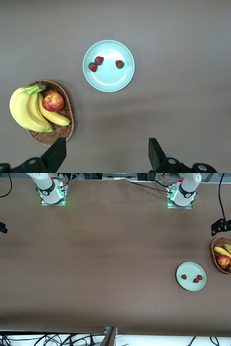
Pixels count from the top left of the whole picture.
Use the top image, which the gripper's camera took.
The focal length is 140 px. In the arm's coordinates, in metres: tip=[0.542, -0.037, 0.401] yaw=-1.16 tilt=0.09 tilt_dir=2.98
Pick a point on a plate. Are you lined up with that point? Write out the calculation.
Plate: at (108, 81)
Where the gripper would land: (118, 87)
Gap right in the image ≈ -0.043 m
Gap up in the image ≈ 0.025 m
Image right, in the arm's axes = (cos(yaw), sin(yaw)) = (cos(-1.16), sin(-1.16)) = (0.399, -0.917)
Image up, in the arm's axes = (-sin(yaw), cos(yaw)) = (0.917, 0.399)
Move = gap right · image right + gap up · image up = -0.043 · (0.399, -0.917) + 0.025 · (0.917, 0.399) = (0.006, 0.049) m
New position = tip + move = (0.542, -0.037) + (0.006, 0.049) = (0.548, 0.012) m
Distance to move = √(0.006² + 0.049²) = 0.049 m
Lined up (within 0.02 m)? 0.049 ≥ 0.02, so no
